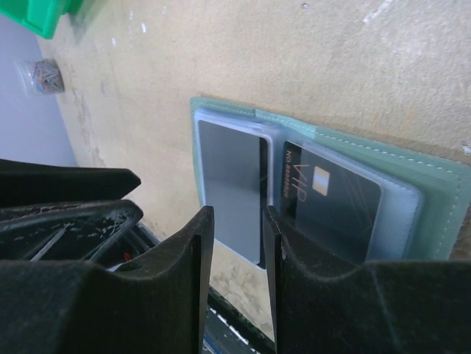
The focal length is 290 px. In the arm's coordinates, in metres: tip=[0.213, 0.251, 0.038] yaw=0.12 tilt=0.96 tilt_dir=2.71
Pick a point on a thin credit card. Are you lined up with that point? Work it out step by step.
Thin credit card: at (329, 202)
Where the gripper would land if lowered straight down: (259, 202)
Error right in the picture ≈ 0.043 m
Error up in the picture ≈ 0.019 m
Picture right, in the arm's axes = (cos(yaw), sin(yaw)) = (cos(0.12), sin(0.12)) = (0.993, 0.120)
Picture up, in the arm's axes = (-sin(yaw), cos(yaw)) = (-0.120, 0.993)
Move = error right × picture right + error up × picture up = 0.043 × (0.993, 0.120) + 0.019 × (-0.120, 0.993) = (0.040, 0.024) m
Target = tip + move = (0.213, 0.251) + (0.040, 0.024) = (0.253, 0.275) m
Distance to move = √(0.040² + 0.024²) = 0.047 m
Lined up (within 0.02 m)? 0.047 ≥ 0.02, so no
